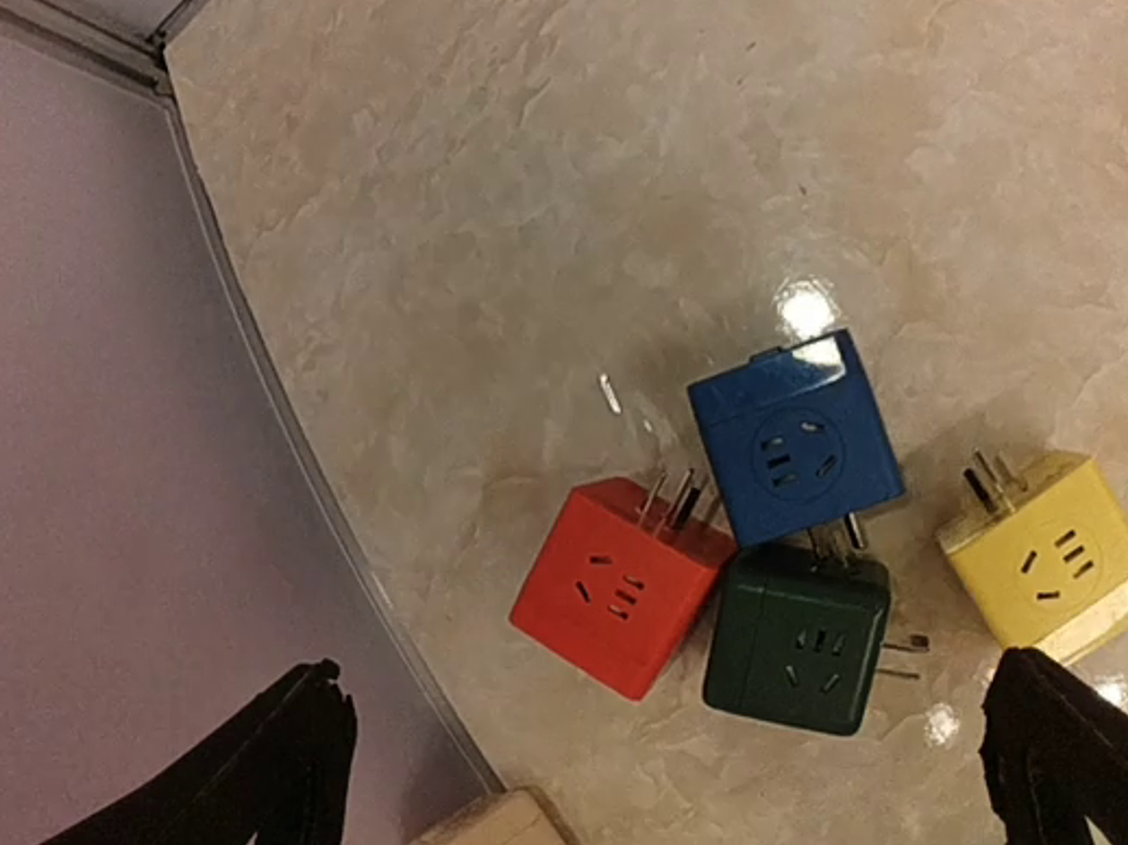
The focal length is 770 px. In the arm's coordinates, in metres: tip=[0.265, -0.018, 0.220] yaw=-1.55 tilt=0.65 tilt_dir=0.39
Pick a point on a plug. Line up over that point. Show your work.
Plug: at (1048, 556)
Going straight down, the gripper lands at: (799, 533)
Error right in the image ≈ 0.086 m
Error up in the image ≈ -0.008 m
Image right, in the arm's axes = (cos(yaw), sin(yaw)) = (cos(-1.55), sin(-1.55)) = (0.021, -1.000)
Image up, in the arm's axes = (-sin(yaw), cos(yaw)) = (1.000, 0.021)
Move = error right * image right + error up * image up = 0.086 * (0.021, -1.000) + (-0.008) * (1.000, 0.021) = (-0.006, -0.086) m
Goal = tip + move = (0.265, -0.018) + (-0.006, -0.086) = (0.259, -0.104) m
Distance to move = sqrt((-0.006)^2 + (-0.086)^2) = 0.086 m
Lined up to begin with (within 0.02 m)? 0.086 >= 0.02, so no
